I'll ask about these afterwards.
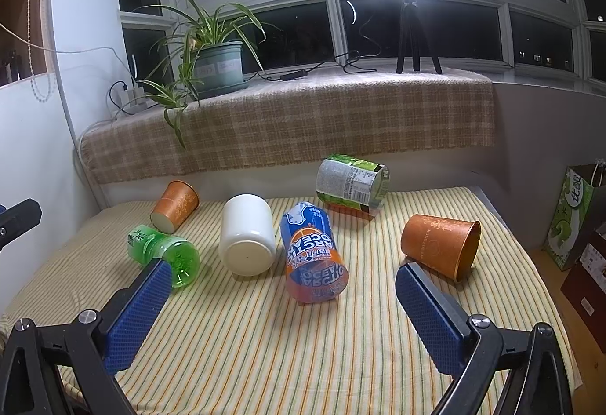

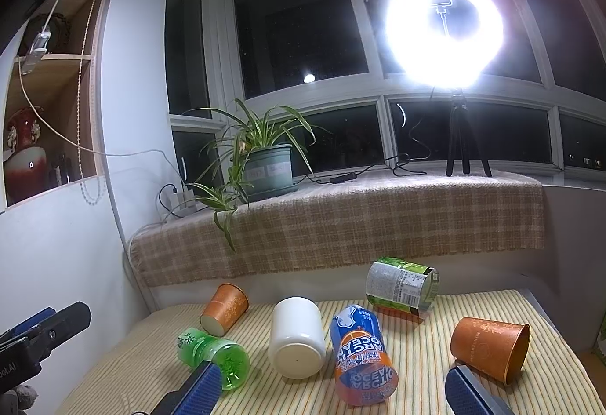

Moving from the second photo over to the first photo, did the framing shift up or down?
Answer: Down.
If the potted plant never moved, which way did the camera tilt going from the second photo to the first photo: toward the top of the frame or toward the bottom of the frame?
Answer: Toward the bottom of the frame.
